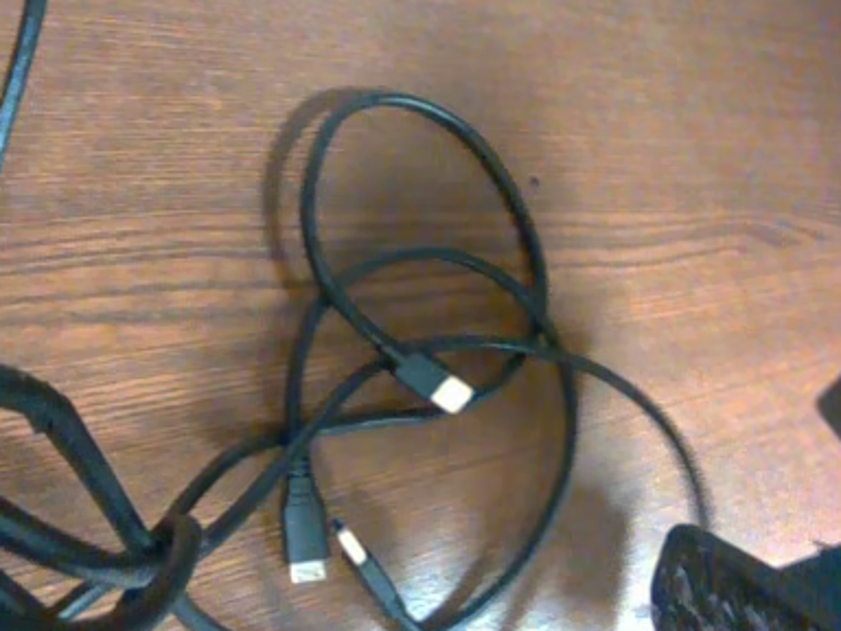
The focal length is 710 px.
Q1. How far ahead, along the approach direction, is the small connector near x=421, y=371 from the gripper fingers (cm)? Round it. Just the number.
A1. 16

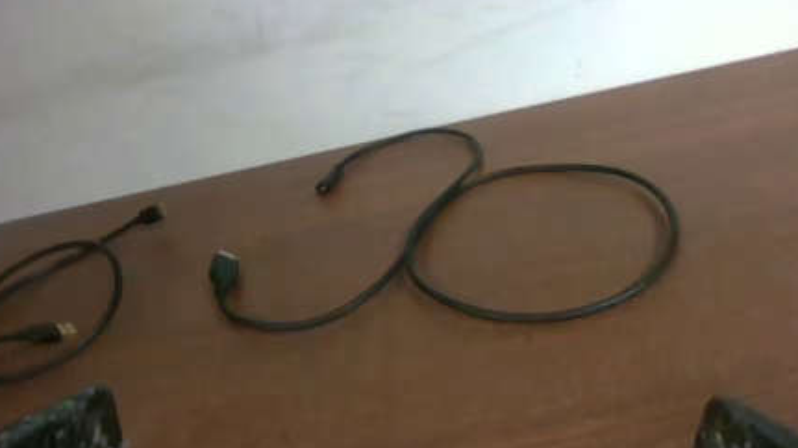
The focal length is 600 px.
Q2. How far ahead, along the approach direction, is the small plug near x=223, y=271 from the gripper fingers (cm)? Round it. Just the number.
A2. 32

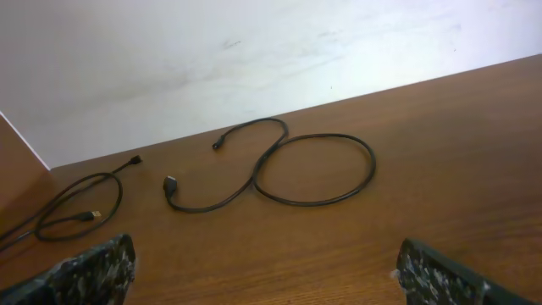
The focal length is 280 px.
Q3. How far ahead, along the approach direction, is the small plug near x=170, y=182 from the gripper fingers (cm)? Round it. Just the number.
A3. 32

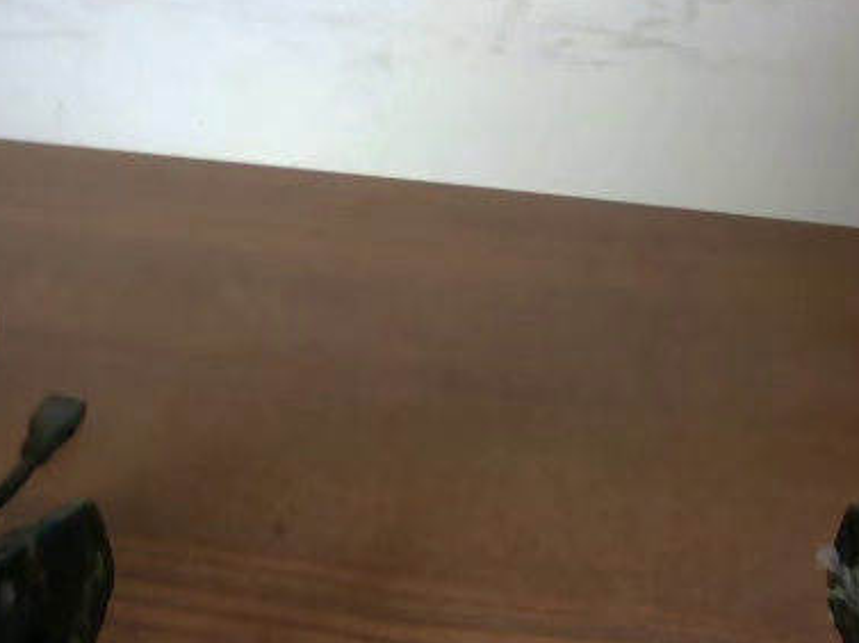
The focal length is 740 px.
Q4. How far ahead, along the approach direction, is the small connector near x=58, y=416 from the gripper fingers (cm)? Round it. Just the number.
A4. 22

